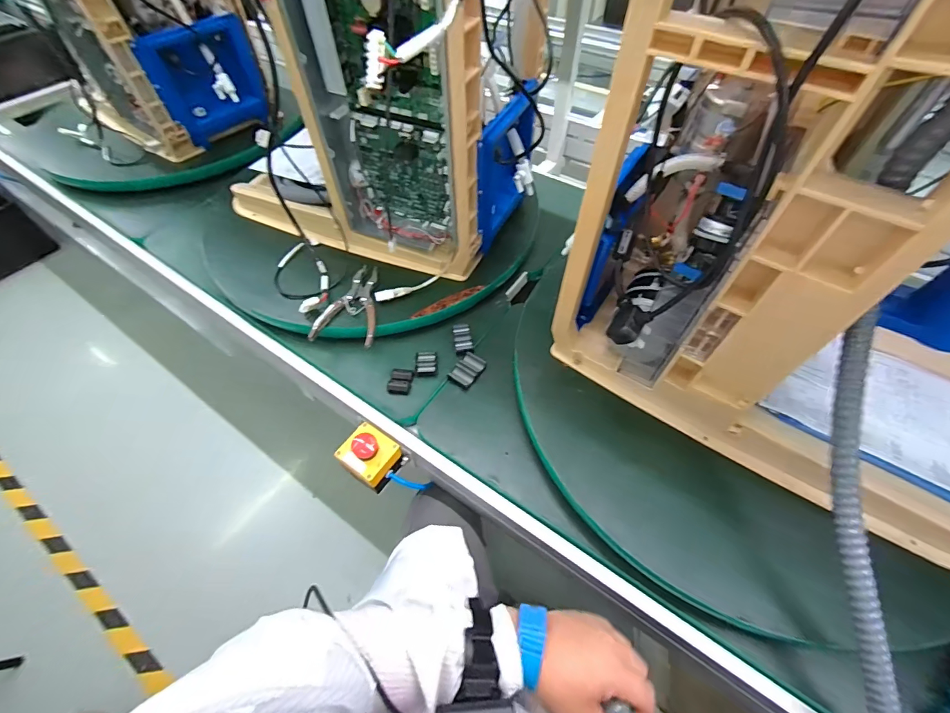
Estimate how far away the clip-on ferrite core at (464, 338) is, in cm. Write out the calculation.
Edge pixels: (457, 323), (463, 355)
Physical size ≈ 5.7 cm
Size in pixels = √((463 - 457)² + (355 - 323)²) = 33 px
Focal length ≈ 400 px
Distance from the camera = focal length · physical size / size in pixels = 400 · 5.7 / 33 = 69.1 cm
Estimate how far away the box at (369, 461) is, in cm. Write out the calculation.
Edge pixels: (341, 444), (388, 480)
Physical size ≈ 9.6 cm
Size in pixels = √((388 - 341)² + (480 - 444)²) = 59 px
Distance from the camera = focal length · physical size / size in pixels = 400 · 9.6 / 59 = 65.1 cm
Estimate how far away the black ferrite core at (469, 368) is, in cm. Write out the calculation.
Edge pixels: (477, 356), (457, 385)
Physical size ≈ 6.2 cm
Size in pixels = √((477 - 457)² + (385 - 356)²) = 35 px
Distance from the camera = focal length · physical size / size in pixels = 400 · 6.2 / 35 = 70.9 cm
